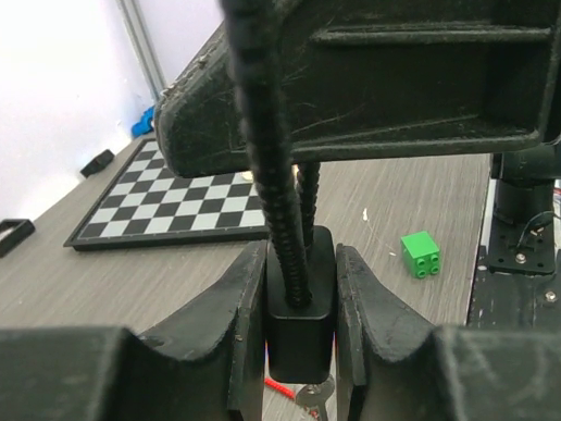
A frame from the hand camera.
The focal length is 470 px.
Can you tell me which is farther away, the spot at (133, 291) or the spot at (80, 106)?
spot at (80, 106)
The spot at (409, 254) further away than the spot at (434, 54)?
yes
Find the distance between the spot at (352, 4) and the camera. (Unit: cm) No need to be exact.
9
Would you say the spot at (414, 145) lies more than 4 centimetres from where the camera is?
yes
